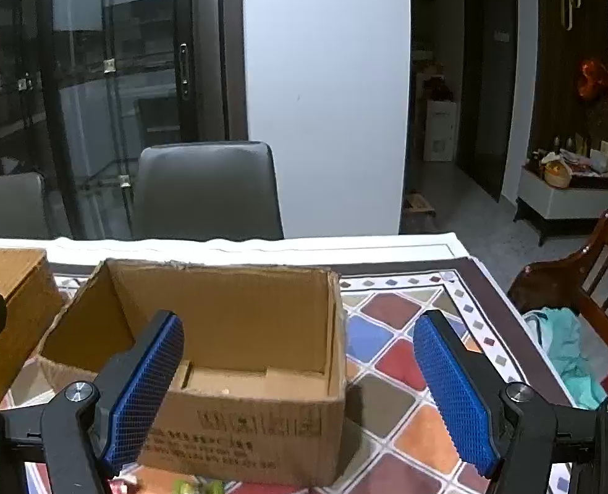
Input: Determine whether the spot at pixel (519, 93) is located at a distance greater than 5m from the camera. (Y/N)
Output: N
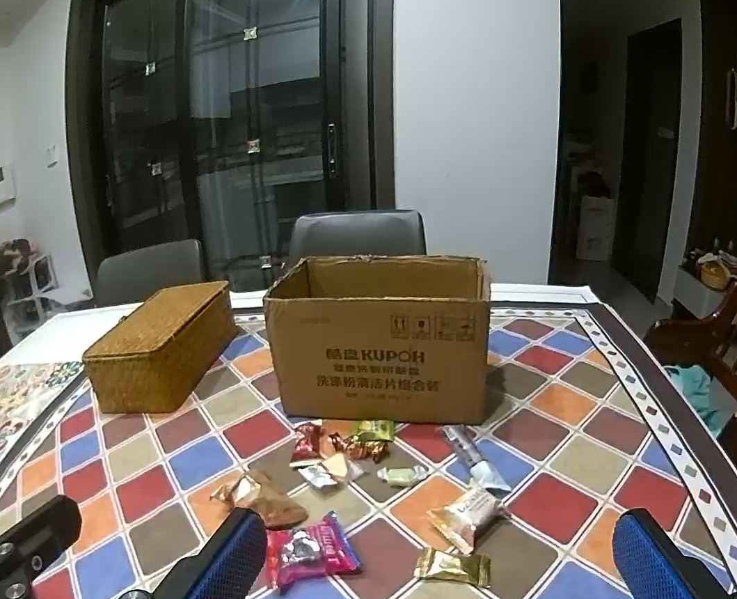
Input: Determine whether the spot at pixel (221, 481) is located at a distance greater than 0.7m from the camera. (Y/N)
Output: N
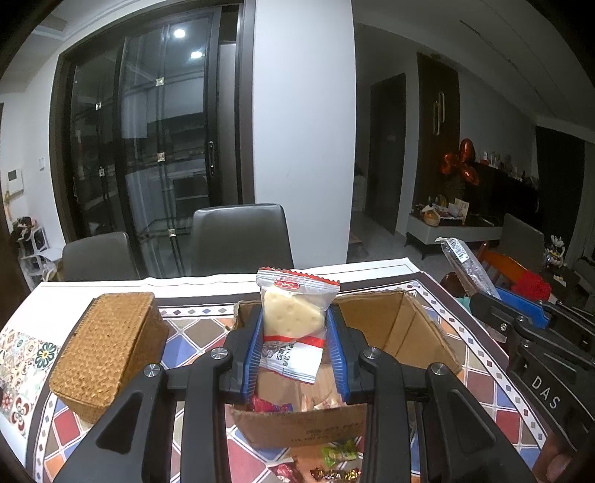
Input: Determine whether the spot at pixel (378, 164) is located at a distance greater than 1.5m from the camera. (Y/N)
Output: Y
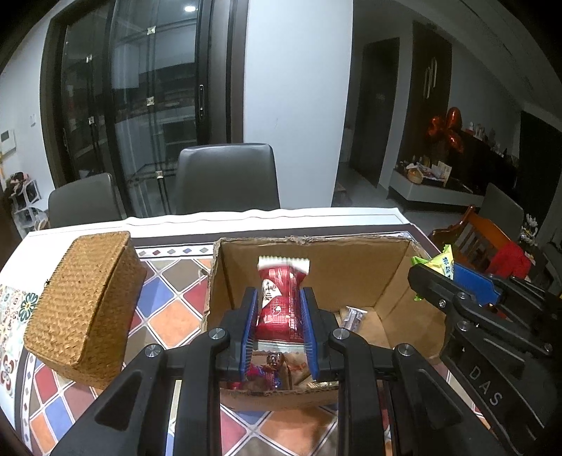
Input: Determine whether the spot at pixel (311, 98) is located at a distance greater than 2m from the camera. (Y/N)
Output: N
